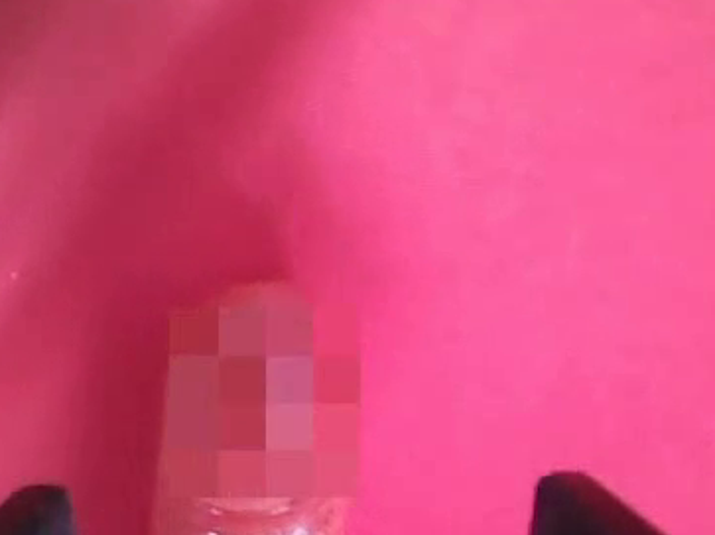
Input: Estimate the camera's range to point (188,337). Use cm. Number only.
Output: 13.8
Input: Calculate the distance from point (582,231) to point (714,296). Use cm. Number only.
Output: 2.0
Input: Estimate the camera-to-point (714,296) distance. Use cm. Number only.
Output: 14.2
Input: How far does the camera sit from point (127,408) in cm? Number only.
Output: 15.6
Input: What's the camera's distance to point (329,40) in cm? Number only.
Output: 14.0
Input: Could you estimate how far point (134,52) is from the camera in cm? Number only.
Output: 14.4
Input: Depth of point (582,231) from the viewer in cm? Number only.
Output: 14.2
